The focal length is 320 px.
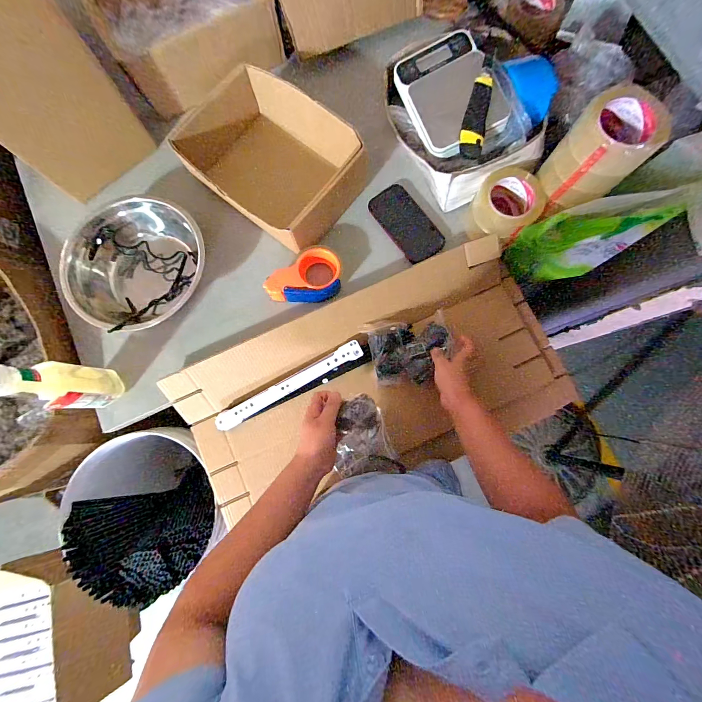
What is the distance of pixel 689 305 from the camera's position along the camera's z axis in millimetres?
499

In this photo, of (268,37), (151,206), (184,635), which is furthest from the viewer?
(268,37)

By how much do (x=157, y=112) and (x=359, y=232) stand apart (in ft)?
1.634

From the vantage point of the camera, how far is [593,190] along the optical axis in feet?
1.726

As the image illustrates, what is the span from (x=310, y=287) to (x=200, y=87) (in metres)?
0.516

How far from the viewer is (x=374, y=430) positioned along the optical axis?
49.7 cm

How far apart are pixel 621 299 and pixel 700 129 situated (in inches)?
11.36

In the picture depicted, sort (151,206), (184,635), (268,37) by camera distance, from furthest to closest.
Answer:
(268,37), (151,206), (184,635)

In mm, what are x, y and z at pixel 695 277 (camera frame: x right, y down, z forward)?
(511, -110, 476)

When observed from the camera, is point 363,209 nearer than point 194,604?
No

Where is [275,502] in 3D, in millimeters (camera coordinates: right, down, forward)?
(-96, 194, 411)

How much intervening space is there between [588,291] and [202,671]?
860mm

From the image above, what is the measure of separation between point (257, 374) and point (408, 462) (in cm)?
32.8

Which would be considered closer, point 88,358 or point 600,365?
point 88,358

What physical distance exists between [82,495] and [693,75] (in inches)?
46.33

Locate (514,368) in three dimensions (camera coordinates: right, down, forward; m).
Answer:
(0.331, 0.036, 0.650)

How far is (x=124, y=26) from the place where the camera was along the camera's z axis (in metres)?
0.681

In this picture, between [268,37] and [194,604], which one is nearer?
[194,604]

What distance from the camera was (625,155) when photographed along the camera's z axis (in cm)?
45.3

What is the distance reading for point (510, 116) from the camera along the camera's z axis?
56.0cm

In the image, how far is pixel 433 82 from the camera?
22.82 inches

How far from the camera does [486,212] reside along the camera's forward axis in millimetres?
586

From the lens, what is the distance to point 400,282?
625 mm
